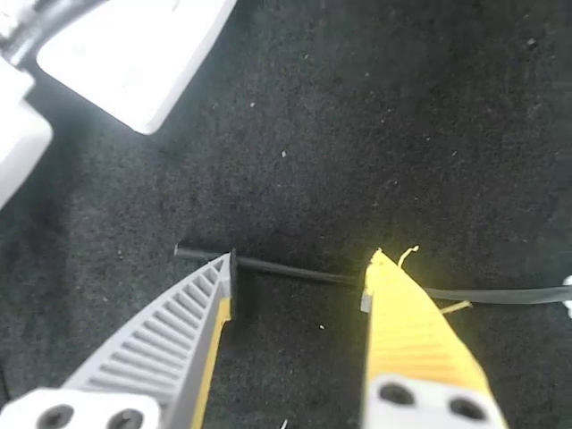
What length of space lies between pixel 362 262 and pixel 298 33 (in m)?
0.075

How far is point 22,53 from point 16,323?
7.7 centimetres

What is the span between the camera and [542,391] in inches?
5.72

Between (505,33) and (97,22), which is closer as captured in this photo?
(97,22)

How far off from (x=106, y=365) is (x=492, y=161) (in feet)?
0.424

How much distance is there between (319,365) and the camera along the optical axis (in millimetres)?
134

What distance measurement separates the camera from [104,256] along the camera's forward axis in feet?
0.402

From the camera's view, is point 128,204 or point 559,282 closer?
point 128,204

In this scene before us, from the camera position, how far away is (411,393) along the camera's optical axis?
0.075m

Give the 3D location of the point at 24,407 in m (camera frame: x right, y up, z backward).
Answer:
(-0.043, -0.034, -0.069)

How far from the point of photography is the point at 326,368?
135mm

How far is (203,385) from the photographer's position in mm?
91

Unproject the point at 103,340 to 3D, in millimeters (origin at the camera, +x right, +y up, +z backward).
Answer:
(-52, -40, -124)

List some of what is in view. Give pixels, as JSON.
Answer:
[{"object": "thin black cable", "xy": [287, 270]}]

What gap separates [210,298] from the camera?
10.4cm

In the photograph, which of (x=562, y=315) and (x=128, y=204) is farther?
(x=562, y=315)

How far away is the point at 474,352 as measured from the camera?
14.1 centimetres
